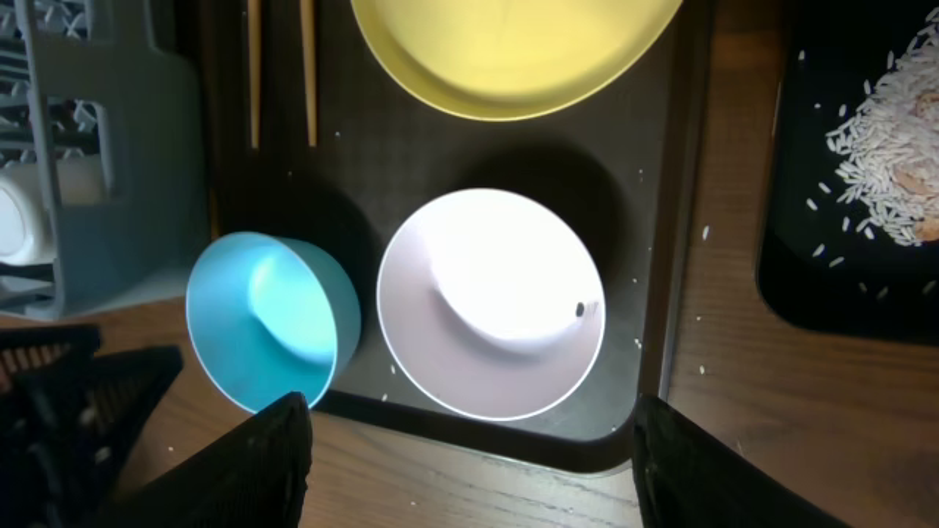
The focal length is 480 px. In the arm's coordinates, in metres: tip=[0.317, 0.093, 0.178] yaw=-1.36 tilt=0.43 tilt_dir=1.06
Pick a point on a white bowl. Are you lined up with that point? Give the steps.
White bowl: pixel (493, 308)
Where the gripper would land: (574, 280)
Error right in the image ≈ -0.048 m
Error up in the image ≈ -0.022 m
Image right, in the arm's axes = (cos(yaw), sin(yaw)) = (cos(-1.36), sin(-1.36)) = (0.209, -0.978)
Image up, in the arm's axes = (-sin(yaw), cos(yaw)) = (0.978, 0.209)
Move = error right × image right + error up × image up = -0.048 × (0.209, -0.978) + (-0.022) × (0.978, 0.209) = (-0.032, 0.042) m
Goal = tip + move = (0.317, 0.093) + (-0.032, 0.042) = (0.285, 0.135) m
Length of the move = √((-0.032)² + 0.042²) = 0.053 m
Lined up (within 0.02 m)? 0.053 ≥ 0.02, so no
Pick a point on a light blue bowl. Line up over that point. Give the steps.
Light blue bowl: pixel (272, 301)
Where the gripper would land: (574, 280)
Error right in the image ≈ -0.215 m
Error up in the image ≈ -0.033 m
Image right, in the arm's axes = (cos(yaw), sin(yaw)) = (cos(-1.36), sin(-1.36)) = (0.209, -0.978)
Image up, in the arm's axes = (-sin(yaw), cos(yaw)) = (0.978, 0.209)
Move = error right × image right + error up × image up = -0.215 × (0.209, -0.978) + (-0.033) × (0.978, 0.209) = (-0.077, 0.203) m
Goal = tip + move = (0.317, 0.093) + (-0.077, 0.203) = (0.240, 0.296) m
Length of the move = √((-0.077)² + 0.203²) = 0.217 m
Lined up before the move (within 0.02 m)? 0.217 ≥ 0.02, so no
